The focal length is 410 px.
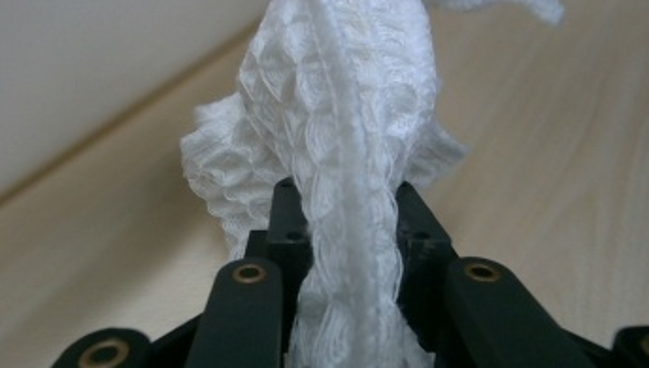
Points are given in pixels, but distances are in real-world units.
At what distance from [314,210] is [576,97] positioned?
0.186m

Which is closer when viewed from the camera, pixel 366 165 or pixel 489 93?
pixel 366 165

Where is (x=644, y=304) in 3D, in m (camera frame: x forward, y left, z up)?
(0.152, -0.116, -0.044)

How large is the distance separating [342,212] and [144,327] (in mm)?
86

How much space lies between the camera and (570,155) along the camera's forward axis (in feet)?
0.613

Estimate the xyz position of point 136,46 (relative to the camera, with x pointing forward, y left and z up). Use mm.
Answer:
(197, 92, 68)

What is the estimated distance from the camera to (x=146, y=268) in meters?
0.137

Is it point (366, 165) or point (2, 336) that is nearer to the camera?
point (366, 165)

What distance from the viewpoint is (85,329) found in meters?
0.124

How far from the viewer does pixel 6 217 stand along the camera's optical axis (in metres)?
0.144

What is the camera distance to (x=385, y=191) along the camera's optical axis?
0.278 ft

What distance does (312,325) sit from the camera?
7.2cm

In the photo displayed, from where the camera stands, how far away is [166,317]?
0.129m

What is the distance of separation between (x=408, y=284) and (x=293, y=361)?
0.089ft

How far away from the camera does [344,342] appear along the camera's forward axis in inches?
2.72

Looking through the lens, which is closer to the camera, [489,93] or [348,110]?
[348,110]

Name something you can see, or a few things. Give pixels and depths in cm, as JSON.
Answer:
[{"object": "white waffle-weave cloth", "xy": [332, 131], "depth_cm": 8.6}]

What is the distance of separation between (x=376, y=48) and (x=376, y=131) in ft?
0.076
